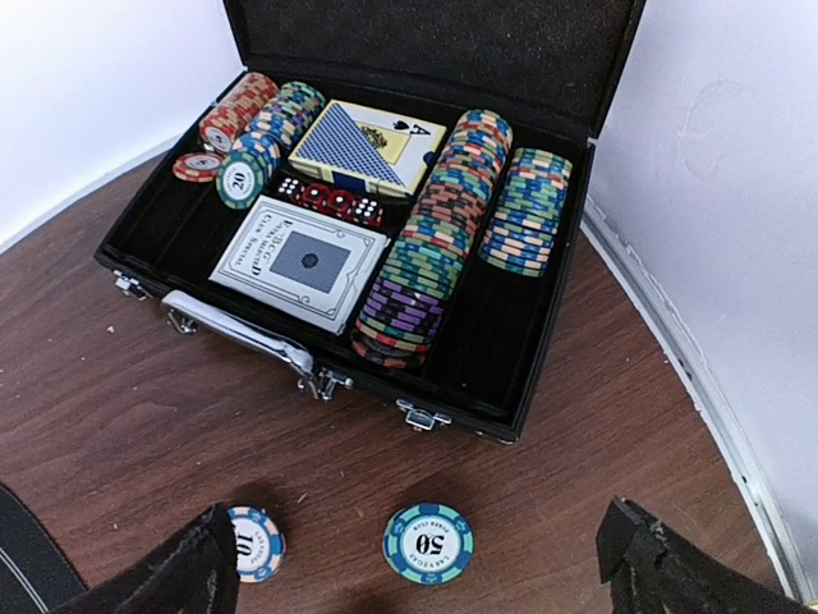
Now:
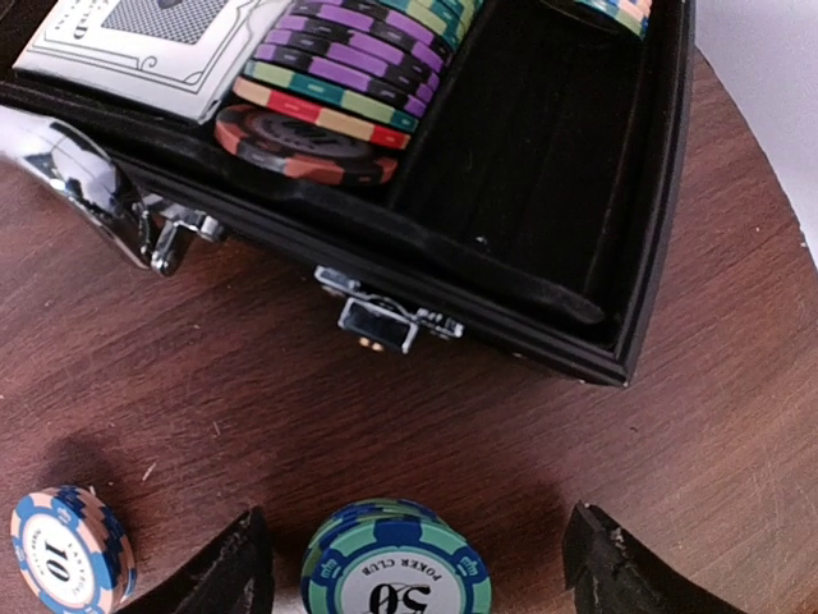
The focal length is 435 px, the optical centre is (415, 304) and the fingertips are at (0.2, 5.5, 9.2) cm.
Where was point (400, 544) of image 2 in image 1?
[430, 514]
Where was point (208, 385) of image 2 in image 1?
[338, 454]
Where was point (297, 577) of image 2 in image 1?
[381, 538]
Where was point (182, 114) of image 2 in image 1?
[327, 329]
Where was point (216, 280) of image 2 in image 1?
[342, 405]
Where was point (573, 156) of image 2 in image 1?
[507, 340]
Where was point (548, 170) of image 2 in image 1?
[496, 349]
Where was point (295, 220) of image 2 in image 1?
[386, 381]
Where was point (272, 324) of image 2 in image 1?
[371, 425]
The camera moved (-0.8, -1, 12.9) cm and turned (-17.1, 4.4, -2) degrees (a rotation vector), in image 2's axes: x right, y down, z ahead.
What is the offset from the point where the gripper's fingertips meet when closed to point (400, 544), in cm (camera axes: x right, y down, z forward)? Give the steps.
Match in image 1: (430, 514)
Lens distortion: large, but it mostly cancels out here
Corrected for the turn = (430, 514) rotated by (17.1, -4.4, 2) degrees = (392, 370)
Disparity in y = 370 - 544 = -174 px
Pixels from centre = 370 - 304 = 66 px
Depth = (focal length × move down - pixels from centre × move ahead) / disparity = (435 × (-1) - 66 × 12.9) / (-174) = (-435 - 851.4) / (-174) = -1286.4 / (-174) = 7.4 cm
Right of the camera ≈ -0.3 cm
Down from the camera ≈ 4.6 cm
Offset = (right, down, depth) - fingertips = (-0.3, 4.6, 7.4) - (0.2, 5.5, 9.2) = (-0.5, -0.9, -1.8) cm
If I closed now, would that point be between the fingertips? maybe
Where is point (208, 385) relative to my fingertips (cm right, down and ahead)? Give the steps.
Match in image 1: (338, 454)
Lens distortion: too large to triangulate
Estimated depth ≈ 10.0 cm
Right of the camera ≈ -5.2 cm
Down from the camera ≈ 2.1 cm
Offset = (right, down, depth) - fingertips = (-5.2, 2.1, 10.0) - (0.2, 5.5, 9.2) = (-5.4, -3.4, 0.8) cm
If I closed now, would that point be between the fingertips? no
